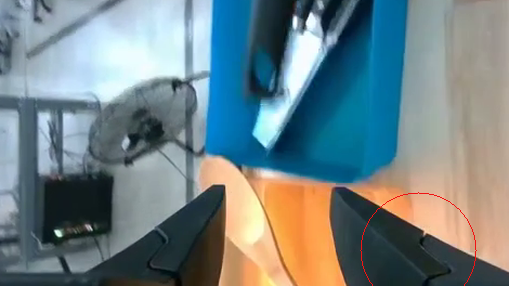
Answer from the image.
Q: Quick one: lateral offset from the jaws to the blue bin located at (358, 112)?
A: right 3.5 inches
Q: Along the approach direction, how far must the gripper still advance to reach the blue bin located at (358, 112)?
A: 8.7 inches
